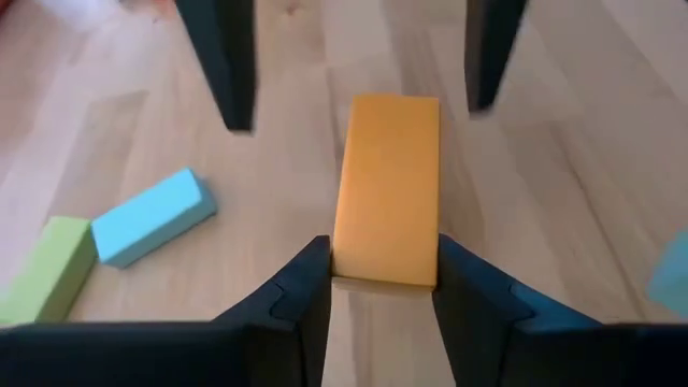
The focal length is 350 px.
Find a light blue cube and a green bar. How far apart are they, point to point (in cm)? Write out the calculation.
Light blue cube: at (158, 214), depth ≈ 18.5 cm
Green bar: at (44, 288), depth ≈ 17.4 cm
Difference in the image plane ≈ 6.4 cm
Depth difference = 18.5 − 17.4 = 1.1 cm
Distance = √(difference in the image plane² + depth difference²) = √(6.4² + 1.1²) = 6.5 cm
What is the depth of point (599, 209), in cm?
16.2
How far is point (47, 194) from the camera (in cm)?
22.7
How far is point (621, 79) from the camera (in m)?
0.197
